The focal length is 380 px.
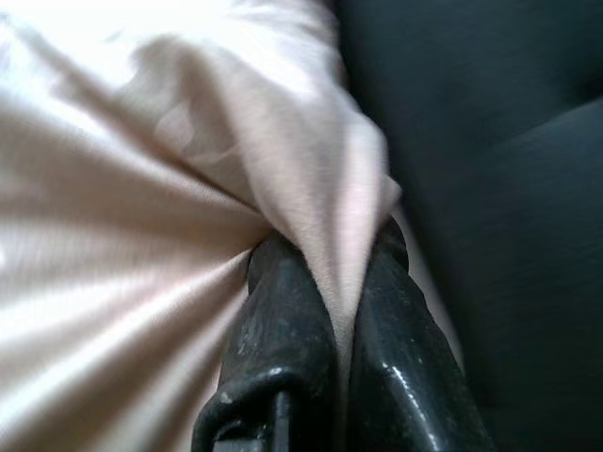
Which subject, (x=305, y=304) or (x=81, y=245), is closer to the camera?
(x=305, y=304)

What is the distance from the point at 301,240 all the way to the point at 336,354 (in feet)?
0.066

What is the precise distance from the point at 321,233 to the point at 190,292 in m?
0.039

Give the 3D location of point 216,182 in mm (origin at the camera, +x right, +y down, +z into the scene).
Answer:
(-20, -9, 90)

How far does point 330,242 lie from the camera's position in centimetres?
6.5

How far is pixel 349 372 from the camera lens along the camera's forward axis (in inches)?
2.77

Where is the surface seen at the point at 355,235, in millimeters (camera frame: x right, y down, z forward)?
(10, 3, 66)

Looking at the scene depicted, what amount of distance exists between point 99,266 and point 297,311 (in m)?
0.056

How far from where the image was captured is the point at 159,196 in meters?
0.089

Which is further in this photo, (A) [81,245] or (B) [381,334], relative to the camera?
(A) [81,245]

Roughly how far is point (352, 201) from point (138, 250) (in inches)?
2.15

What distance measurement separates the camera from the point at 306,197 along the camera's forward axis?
6.8 cm

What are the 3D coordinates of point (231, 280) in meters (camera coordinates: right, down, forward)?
(-0.017, 0.015, 0.095)

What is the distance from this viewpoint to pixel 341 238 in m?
0.066

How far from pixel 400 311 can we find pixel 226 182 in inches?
2.01

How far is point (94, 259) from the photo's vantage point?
89 millimetres

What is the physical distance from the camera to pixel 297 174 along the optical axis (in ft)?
0.227

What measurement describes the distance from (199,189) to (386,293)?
5.2 centimetres

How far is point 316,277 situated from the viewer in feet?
0.207

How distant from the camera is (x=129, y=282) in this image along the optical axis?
8.8 centimetres

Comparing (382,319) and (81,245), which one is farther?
(81,245)
